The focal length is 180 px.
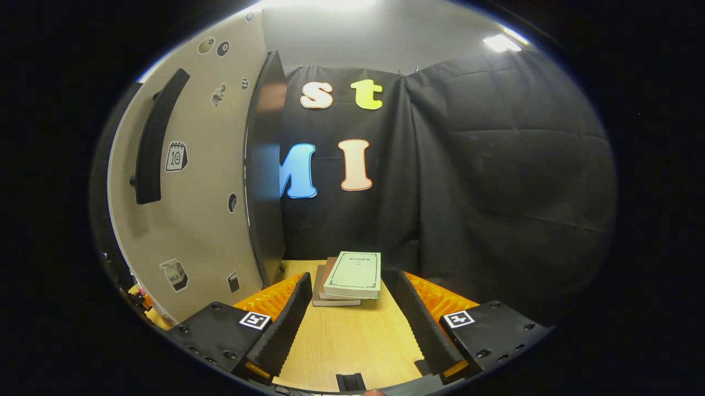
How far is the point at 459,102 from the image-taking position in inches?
24.94

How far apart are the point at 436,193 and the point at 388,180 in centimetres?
27.8

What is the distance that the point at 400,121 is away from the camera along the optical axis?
921 millimetres

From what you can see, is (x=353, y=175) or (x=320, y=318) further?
(x=353, y=175)

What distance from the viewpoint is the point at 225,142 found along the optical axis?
0.263 metres

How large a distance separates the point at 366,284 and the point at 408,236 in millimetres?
529

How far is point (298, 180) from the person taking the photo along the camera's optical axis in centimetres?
88.0

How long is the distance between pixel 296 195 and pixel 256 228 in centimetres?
49.8

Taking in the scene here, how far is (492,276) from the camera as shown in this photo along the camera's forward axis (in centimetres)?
56.8

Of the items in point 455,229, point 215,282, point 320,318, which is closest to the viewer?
point 215,282

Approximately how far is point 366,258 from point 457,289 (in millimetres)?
574

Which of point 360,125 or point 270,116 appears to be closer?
point 270,116

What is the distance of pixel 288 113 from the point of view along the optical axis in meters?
0.815

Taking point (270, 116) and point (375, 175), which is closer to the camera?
point (270, 116)

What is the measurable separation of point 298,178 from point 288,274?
0.558 m

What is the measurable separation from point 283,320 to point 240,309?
0.026 m

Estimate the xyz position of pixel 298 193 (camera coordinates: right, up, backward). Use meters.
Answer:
(-0.291, 0.053, -0.887)

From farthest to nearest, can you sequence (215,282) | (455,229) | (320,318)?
(455,229)
(320,318)
(215,282)

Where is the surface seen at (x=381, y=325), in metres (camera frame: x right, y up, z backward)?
(0.093, -0.464, -0.442)

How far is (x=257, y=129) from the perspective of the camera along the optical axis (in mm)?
386

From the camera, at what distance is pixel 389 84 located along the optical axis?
92.9cm

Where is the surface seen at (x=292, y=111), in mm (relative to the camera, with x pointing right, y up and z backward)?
(-342, 578, -822)

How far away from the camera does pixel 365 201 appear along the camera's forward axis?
0.953 m
